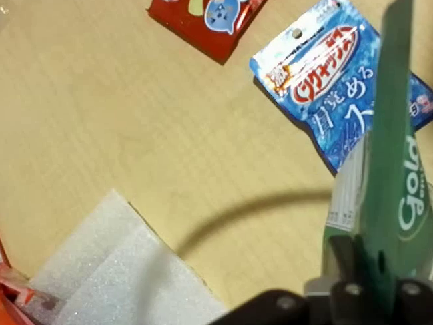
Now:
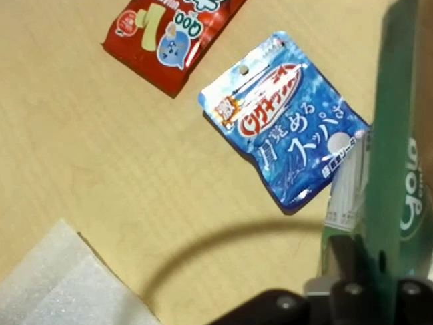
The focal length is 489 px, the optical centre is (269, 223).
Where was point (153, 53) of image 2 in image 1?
[200, 17]
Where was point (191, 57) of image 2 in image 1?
[241, 21]
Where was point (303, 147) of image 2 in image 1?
[362, 114]
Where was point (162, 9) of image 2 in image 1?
out of view
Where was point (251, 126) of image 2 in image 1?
[305, 92]
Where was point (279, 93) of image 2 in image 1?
[335, 57]
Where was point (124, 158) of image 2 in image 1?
[172, 127]
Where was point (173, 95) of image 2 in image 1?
[221, 62]
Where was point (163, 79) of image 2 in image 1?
[211, 45]
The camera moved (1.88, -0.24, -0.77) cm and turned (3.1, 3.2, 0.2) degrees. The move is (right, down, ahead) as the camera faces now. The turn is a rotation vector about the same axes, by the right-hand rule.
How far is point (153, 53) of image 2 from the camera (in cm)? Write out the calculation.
In image 1: (200, 17)
Lens distortion: small
With the camera's turn undone = (200, 17) rotated by (-3.1, -3.2, -0.2) degrees = (173, 46)
Parallax in x = 173 - 153 = 20 px
Pixels from centre = 173 - 269 = -96 px
Depth = (focal length * move right - pixels from centre * move ahead) / parallax = (489 * 1.88 - (-96) * (-0.77)) / 20 = (919.32 - 73.92) / 20 = 845.4 / 20 = 42.3 cm
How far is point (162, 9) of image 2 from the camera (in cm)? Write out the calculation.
In image 1: out of view, so can't triangulate
Estimated depth ~ 41.7 cm
